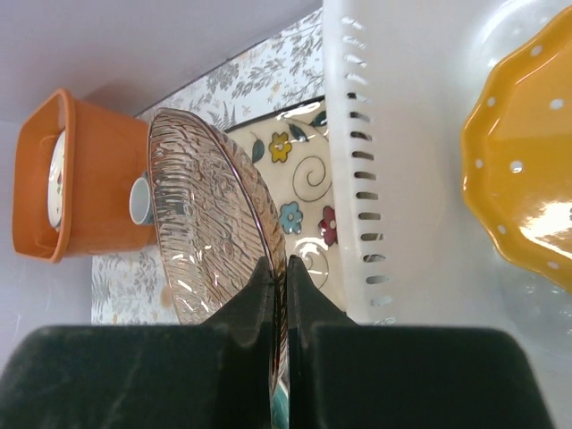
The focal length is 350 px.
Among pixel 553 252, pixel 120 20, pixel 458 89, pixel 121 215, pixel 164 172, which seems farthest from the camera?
pixel 121 215

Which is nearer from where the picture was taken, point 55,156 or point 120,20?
point 120,20

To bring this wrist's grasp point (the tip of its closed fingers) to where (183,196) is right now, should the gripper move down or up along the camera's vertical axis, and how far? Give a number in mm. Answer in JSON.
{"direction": "up", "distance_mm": 32}

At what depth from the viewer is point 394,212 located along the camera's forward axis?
0.213 meters

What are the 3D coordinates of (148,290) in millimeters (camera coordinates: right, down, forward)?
(-262, 138, 668)

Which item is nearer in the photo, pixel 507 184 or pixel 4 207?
pixel 507 184

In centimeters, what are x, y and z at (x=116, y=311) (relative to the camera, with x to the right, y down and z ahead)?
(-37.4, 20.5, 76.8)

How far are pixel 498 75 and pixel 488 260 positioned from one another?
139 mm

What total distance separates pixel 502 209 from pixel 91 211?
537mm

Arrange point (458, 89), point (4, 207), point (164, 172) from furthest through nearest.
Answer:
point (4, 207)
point (458, 89)
point (164, 172)

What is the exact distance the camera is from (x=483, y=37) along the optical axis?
0.930 feet

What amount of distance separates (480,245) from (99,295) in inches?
33.26

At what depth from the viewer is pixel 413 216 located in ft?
0.757

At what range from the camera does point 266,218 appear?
0.125 meters

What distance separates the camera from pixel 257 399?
0.061 meters

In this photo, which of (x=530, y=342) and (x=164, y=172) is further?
(x=530, y=342)

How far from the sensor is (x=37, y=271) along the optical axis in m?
0.826

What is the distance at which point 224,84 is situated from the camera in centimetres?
53.2

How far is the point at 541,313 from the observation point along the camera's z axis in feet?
0.825

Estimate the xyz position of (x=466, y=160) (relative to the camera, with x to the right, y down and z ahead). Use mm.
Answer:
(138, -45, 268)

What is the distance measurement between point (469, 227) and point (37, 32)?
58.6 cm

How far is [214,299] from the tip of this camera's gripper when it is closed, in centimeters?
6.7

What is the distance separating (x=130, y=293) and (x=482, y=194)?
68.3 cm

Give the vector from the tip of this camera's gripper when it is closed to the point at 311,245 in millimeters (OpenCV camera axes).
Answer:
(27, 8, 205)

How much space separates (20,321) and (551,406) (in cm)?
97.6

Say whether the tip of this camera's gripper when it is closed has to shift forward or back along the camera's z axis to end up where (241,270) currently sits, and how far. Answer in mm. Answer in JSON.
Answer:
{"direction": "forward", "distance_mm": 20}

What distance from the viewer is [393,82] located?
233 mm
